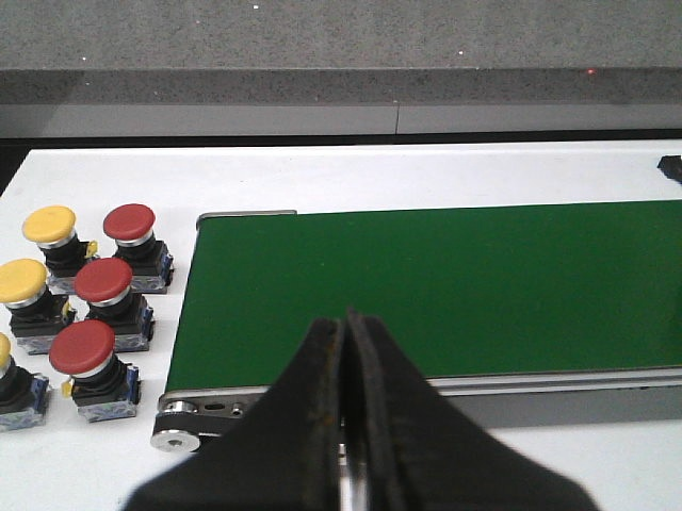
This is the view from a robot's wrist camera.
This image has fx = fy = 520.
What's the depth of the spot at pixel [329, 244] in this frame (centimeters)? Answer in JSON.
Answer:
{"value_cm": 39.7}
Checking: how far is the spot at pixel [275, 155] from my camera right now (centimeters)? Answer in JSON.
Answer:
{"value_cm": 58.6}
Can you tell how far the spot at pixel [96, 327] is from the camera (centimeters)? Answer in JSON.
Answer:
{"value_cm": 33.6}
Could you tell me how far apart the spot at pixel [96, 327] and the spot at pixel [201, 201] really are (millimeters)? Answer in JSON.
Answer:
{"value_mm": 217}
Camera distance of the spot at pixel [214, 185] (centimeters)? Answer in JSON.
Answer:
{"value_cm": 55.1}
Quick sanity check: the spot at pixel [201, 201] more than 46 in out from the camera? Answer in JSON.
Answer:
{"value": false}
